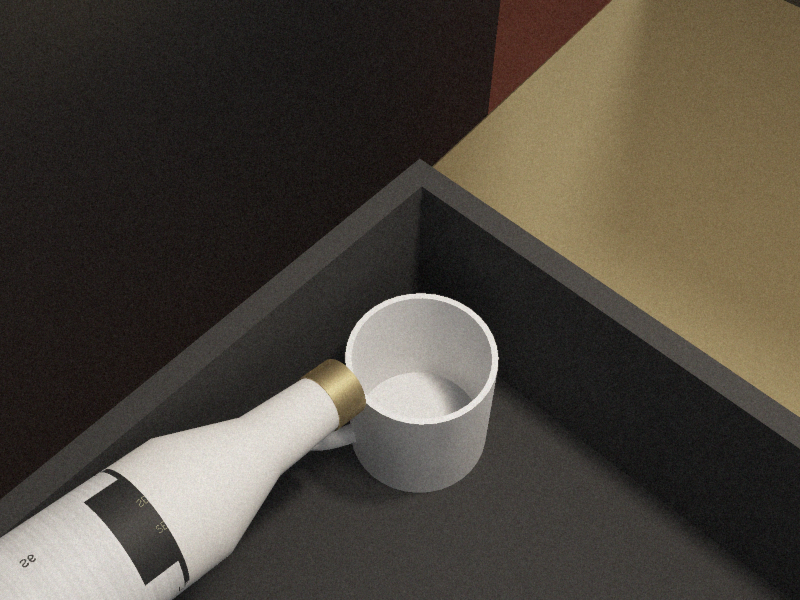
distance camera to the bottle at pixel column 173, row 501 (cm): 39.4
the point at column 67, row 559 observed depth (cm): 37.0
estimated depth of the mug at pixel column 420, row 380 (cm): 57.3
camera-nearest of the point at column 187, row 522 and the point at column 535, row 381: point at column 187, row 522
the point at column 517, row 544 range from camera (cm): 52.2
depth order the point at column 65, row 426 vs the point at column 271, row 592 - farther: point at column 65, row 426
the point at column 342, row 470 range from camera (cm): 54.5
